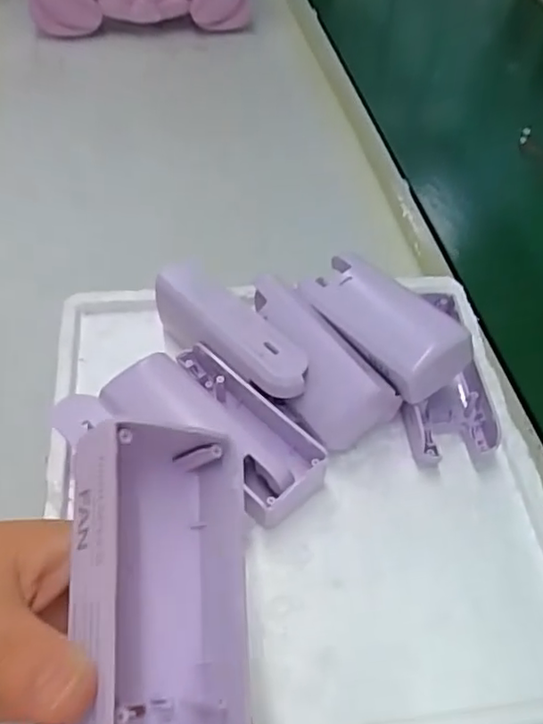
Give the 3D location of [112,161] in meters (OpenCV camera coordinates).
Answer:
(-0.136, -0.168, 0.570)

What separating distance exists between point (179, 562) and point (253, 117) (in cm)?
48.6

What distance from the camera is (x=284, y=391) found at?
1.037ft

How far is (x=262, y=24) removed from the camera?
2.199 feet

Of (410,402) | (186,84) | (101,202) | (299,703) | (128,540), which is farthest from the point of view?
(186,84)

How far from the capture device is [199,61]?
64.3 centimetres

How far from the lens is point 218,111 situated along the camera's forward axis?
1.969ft

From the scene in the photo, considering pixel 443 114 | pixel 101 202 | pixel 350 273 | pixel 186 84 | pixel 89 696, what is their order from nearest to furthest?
pixel 89 696
pixel 350 273
pixel 101 202
pixel 186 84
pixel 443 114

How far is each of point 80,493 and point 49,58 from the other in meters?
0.596

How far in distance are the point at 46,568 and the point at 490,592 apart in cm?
20.6

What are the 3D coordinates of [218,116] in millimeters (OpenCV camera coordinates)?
(-47, -218, 600)

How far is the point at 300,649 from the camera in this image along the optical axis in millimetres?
265

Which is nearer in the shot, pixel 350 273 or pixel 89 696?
pixel 89 696

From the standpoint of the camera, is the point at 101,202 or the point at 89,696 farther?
the point at 101,202

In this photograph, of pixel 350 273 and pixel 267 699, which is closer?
pixel 267 699

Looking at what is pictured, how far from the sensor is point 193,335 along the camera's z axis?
1.138 feet

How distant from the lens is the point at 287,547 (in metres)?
0.297

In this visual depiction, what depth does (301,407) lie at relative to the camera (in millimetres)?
324

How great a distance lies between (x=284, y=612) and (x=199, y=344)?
0.490ft

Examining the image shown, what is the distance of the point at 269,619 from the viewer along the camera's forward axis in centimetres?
27.4

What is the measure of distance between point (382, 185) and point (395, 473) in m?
0.269

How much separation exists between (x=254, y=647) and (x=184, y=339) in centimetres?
16.8

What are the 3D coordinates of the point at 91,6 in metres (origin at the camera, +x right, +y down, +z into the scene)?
(-0.167, -0.327, 0.638)
